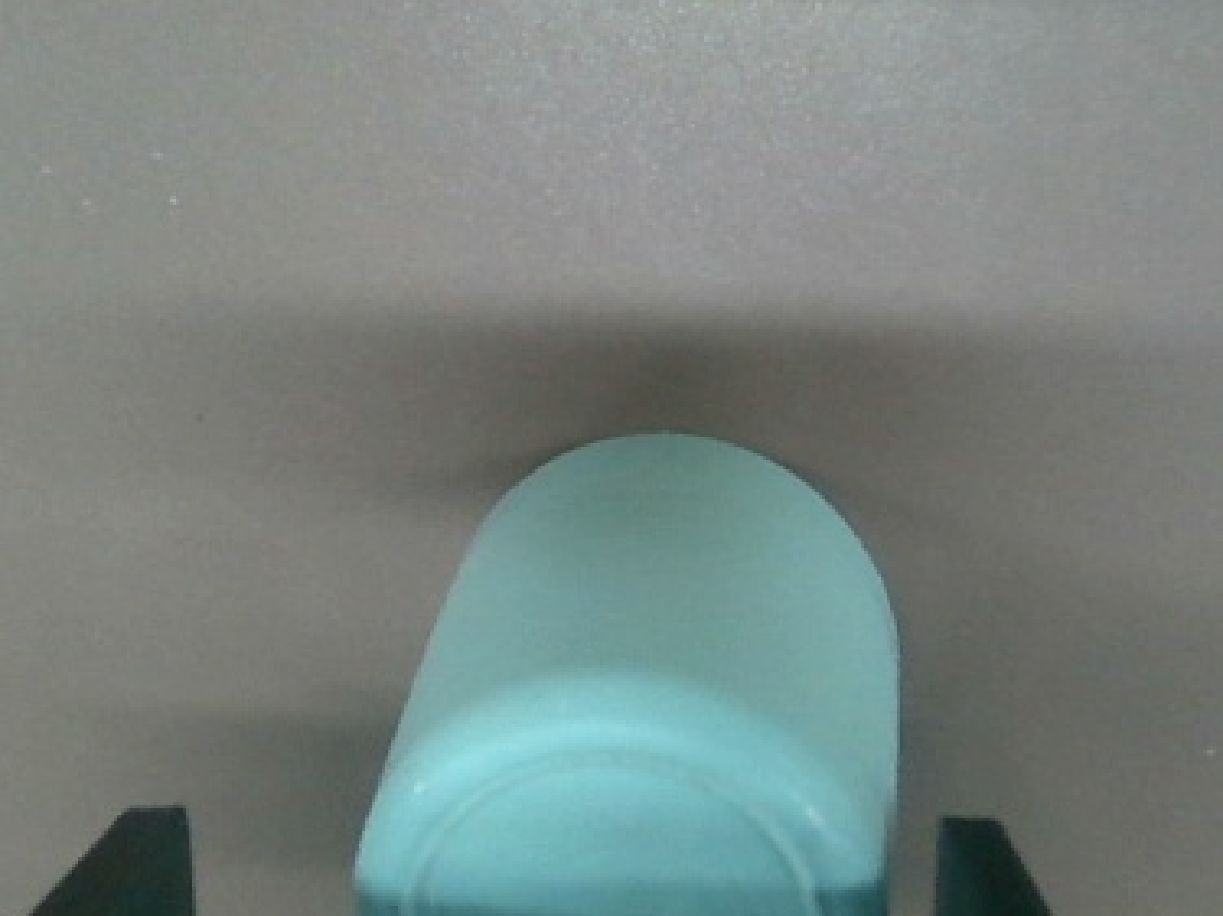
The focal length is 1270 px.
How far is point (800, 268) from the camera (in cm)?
19.9
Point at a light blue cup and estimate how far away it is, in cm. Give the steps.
Location: (621, 871)
Opposite edges: (383, 779), (887, 820)
Span in pixels = √((887 - 383)² + (820 - 779)²) = 506 px
True span ≈ 5.2 cm
Distance from the camera = focal length · true span / span in pixels = 1270 · 5.2 / 506 = 13.1 cm
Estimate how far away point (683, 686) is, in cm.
12.6
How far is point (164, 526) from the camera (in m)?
0.212
